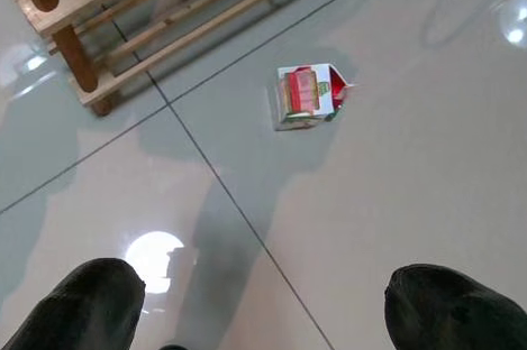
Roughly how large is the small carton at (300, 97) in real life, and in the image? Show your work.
True size ~ 10.0 cm
Edge pixels: (276, 97), (345, 97)
Size in the image = 345 - 276 = 69 px
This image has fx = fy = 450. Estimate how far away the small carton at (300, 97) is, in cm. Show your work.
Distance from the camera = focal length * true size / size in the image = 450 * 10.0 / 69 = 65.2 cm
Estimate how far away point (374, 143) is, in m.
0.693
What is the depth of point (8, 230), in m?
0.645
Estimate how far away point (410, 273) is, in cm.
9.3
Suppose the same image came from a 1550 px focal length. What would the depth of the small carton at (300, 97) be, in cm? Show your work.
Distance from the camera = focal length * true size / size in the image = 1550 * 10.0 / 69 = 224.6 cm
